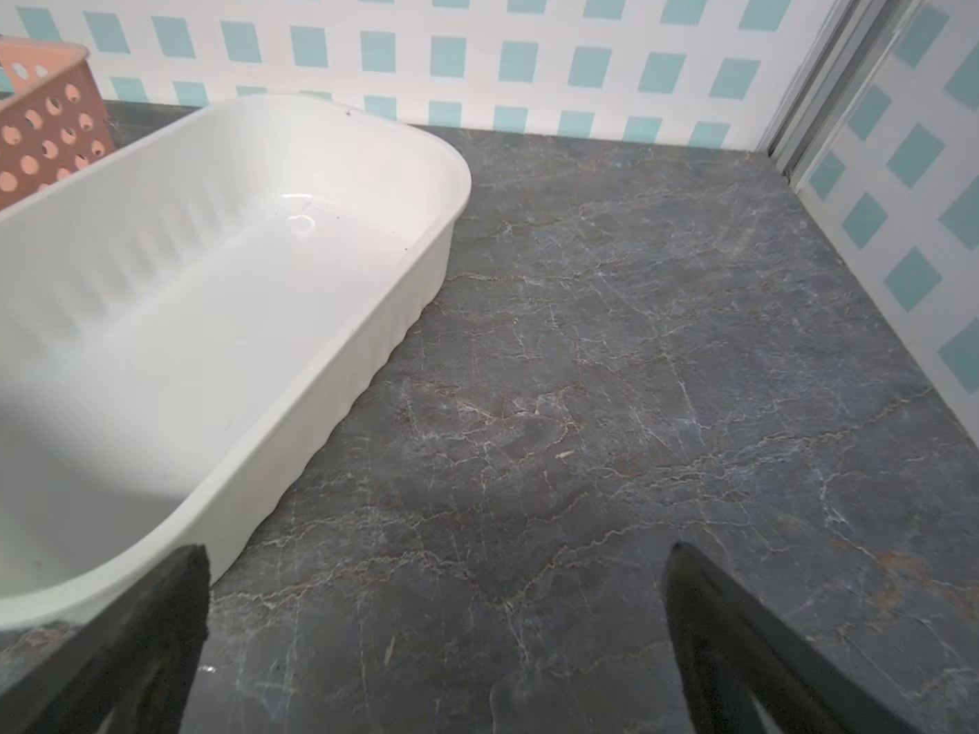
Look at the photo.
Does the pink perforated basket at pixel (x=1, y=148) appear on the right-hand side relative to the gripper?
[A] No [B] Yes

A

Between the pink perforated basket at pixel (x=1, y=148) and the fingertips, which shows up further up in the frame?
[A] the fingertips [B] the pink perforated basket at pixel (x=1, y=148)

B

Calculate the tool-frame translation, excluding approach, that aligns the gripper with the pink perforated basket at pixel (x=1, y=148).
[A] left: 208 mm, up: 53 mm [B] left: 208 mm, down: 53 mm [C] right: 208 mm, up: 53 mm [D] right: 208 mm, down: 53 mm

A

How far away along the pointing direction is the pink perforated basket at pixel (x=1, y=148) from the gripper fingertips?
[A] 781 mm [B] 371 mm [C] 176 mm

C

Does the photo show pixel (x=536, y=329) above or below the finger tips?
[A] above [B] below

A

